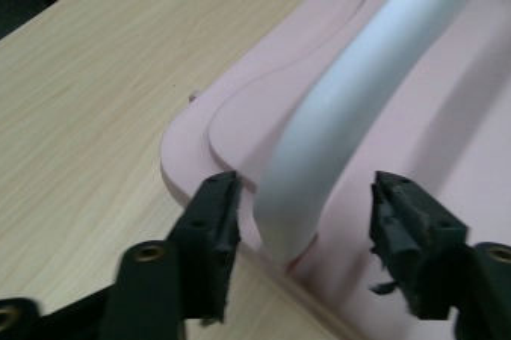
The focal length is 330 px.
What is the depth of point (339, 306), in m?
0.120
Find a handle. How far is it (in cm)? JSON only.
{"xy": [351, 97], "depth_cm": 6.6}
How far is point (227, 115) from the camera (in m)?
0.147
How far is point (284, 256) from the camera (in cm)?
9.1
